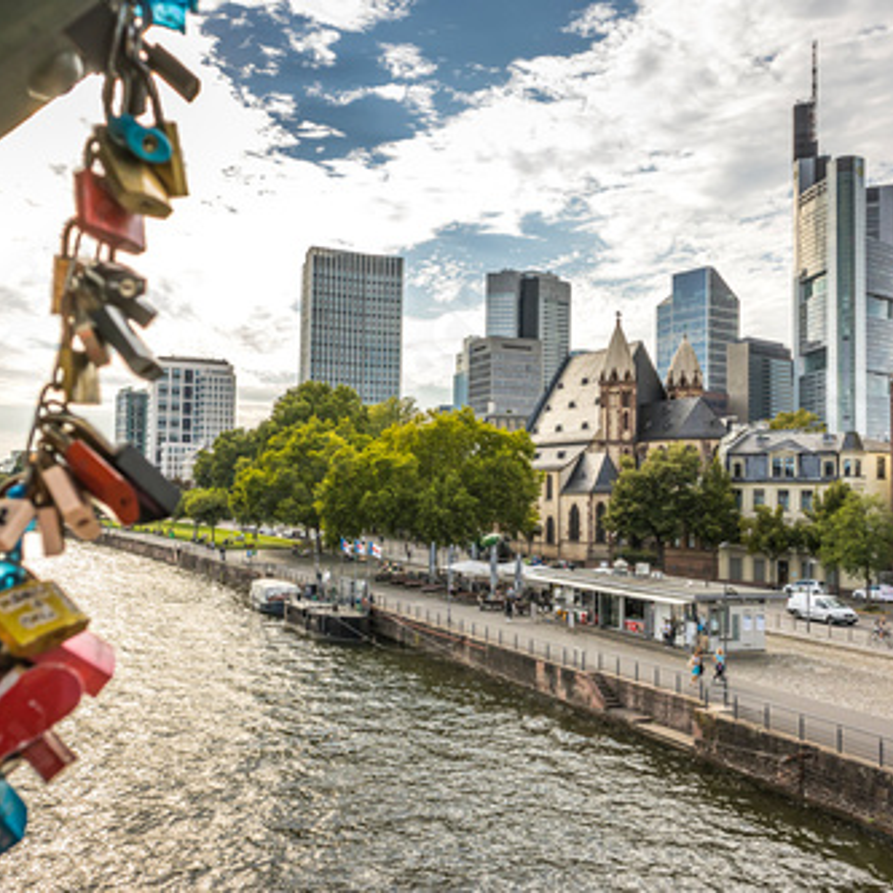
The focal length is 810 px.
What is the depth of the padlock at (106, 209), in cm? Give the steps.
Opposite edges: (74, 174), (145, 249)
Real size ≈ 29.7 cm
Size in pixels = √((145 - 74)² + (249 - 174)²) = 103 px
Distance = focal length × real size / size in pixels = 810 × 29.7 / 103 = 233.6 cm
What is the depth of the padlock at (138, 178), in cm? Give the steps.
Opposite edges: (99, 126), (157, 219)
Real size ≈ 30.8 cm
Size in pixels = √((157 - 99)² + (219 - 126)²) = 110 px
Distance = focal length × real size / size in pixels = 810 × 30.8 / 110 = 226.8 cm
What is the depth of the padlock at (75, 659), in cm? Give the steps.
Opposite edges: (43, 654), (101, 690)
Real size ≈ 19.2 cm
Size in pixels = √((101 - 43)² + (690 - 654)²) = 68 px
Distance = focal length × real size / size in pixels = 810 × 19.2 / 68 = 228.7 cm
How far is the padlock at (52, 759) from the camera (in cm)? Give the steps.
Opposite edges: (35, 740), (62, 771)
Real size ≈ 12.2 cm
Size in pixels = √((62 - 35)² + (771 - 740)²) = 41 px
Distance = focal length × real size / size in pixels = 810 × 12.2 / 41 = 241.0 cm
